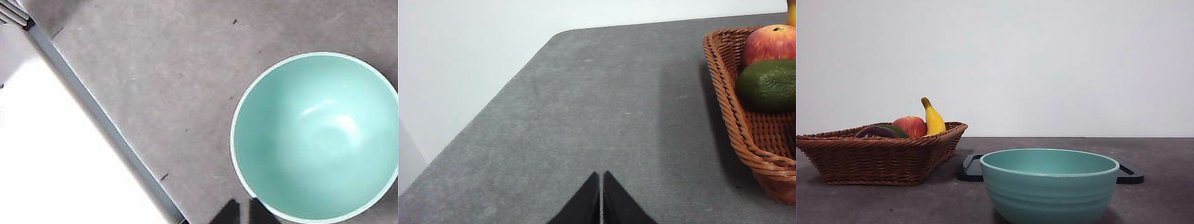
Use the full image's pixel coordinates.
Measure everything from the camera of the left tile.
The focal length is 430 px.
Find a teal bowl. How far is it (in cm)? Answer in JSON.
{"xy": [318, 136], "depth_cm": 34.5}
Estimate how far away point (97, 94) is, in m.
0.431
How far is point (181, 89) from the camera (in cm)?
40.2
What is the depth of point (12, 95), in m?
0.467
